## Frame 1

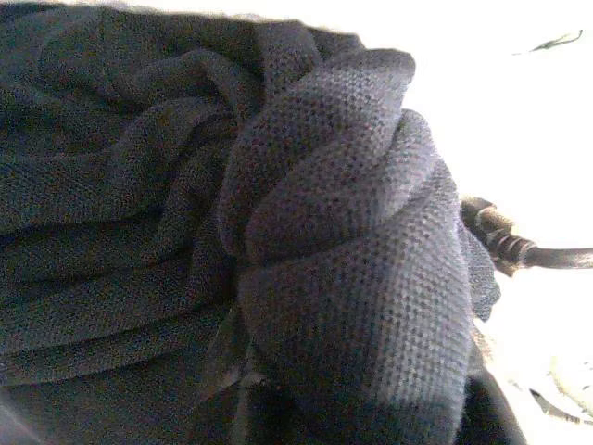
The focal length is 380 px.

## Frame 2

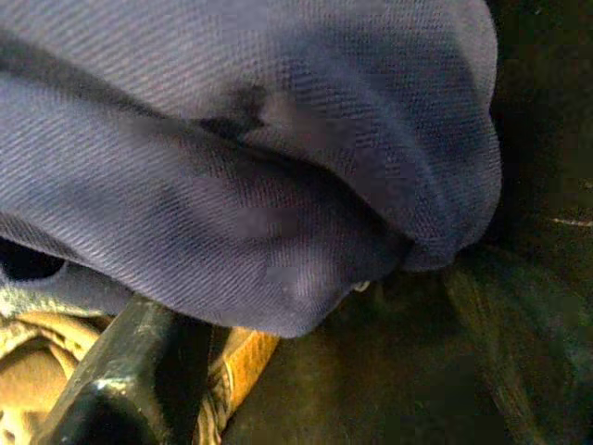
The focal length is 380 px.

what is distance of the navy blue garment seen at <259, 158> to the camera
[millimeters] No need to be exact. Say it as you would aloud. sixty-four millimetres
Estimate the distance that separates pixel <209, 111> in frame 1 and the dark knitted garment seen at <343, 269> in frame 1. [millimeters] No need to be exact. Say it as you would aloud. forty-seven millimetres
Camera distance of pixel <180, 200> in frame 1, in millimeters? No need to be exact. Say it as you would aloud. eighty-one millimetres
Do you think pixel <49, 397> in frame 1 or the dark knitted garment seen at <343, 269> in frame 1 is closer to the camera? the dark knitted garment seen at <343, 269> in frame 1
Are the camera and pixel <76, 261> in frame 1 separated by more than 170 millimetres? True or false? false
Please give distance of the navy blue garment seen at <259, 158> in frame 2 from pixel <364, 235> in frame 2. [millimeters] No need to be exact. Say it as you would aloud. twenty-five millimetres
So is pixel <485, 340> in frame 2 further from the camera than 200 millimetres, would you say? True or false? false
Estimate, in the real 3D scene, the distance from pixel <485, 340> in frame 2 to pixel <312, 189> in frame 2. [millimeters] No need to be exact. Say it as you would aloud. fifty millimetres
